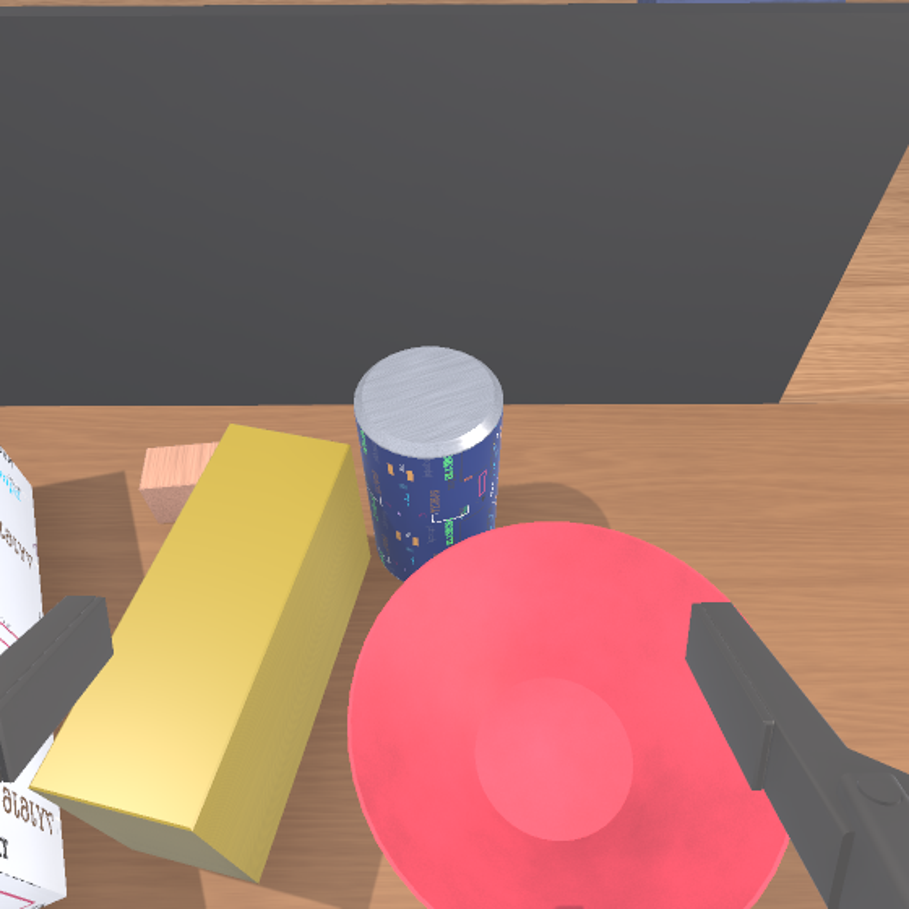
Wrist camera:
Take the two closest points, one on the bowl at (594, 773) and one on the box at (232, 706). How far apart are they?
approximately 2.6 centimeters

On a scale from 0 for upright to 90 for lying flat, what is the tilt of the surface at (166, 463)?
approximately 90 degrees

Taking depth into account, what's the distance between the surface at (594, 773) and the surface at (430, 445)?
approximately 16.9 centimeters

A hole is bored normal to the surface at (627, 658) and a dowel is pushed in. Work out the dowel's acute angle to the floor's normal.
approximately 50 degrees

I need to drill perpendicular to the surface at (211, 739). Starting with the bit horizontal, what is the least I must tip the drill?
approximately 90 degrees

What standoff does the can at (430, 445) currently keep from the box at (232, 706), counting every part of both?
approximately 0.4 centimeters

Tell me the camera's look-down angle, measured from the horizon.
approximately 51 degrees

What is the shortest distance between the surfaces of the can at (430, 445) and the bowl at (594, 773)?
approximately 0.9 centimeters

